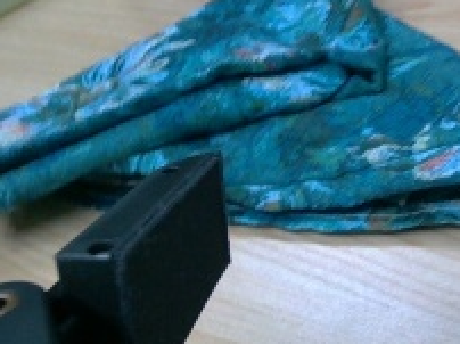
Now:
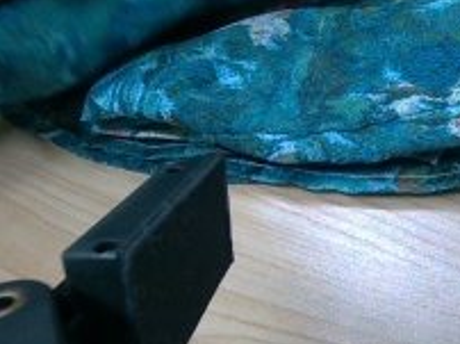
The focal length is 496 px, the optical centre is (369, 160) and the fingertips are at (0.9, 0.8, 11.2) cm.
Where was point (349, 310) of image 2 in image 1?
out of view
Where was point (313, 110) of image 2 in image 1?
[294, 160]
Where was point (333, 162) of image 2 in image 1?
[314, 208]
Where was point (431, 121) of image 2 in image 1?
[398, 168]
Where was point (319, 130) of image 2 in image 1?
[301, 179]
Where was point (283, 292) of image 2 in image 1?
[260, 335]
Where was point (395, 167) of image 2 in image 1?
[367, 208]
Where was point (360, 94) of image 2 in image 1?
[339, 148]
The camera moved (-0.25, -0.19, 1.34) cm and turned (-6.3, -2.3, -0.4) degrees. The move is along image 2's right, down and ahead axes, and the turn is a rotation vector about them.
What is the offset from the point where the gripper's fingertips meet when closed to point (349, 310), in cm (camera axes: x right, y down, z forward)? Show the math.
Same point in image 1: out of view, so can't triangulate
Depth by eye ≈ 13.0 cm
Right of the camera = (x - centre x) · depth / focal length = (349 - 369) · 13.0 / 496 = -0.5 cm
Down from the camera = (y - centre y) · depth / focal length = (310 - 160) · 13.0 / 496 = 3.9 cm
From the fingertips = (right, down, depth) - fingertips = (-0.5, 3.9, 13.0) - (0.9, 0.8, 11.2) = (-1.4, 3.1, 1.8) cm
Between the fingers? no
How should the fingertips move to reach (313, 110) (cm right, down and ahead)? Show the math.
Same point in image 1: (294, 160)
Lens distortion: small
Corrected for the turn = (294, 160) rotated by (6.3, 2.3, 0.4) degrees = (314, 105)
Shift in y = 105 - 110 = -5 px, too small to triangulate
Depth by eye ≈ 15.6 cm
Right of the camera = (x - centre x) · depth / focal length = (313 - 369) · 15.6 / 496 = -1.8 cm
Down from the camera = (y - centre y) · depth / focal length = (110 - 160) · 15.6 / 496 = -1.6 cm
From the fingertips = (right, down, depth) - fingertips = (-1.8, -1.6, 15.6) - (0.9, 0.8, 11.2) = (-2.7, -2.4, 4.4) cm
Between the fingers? no
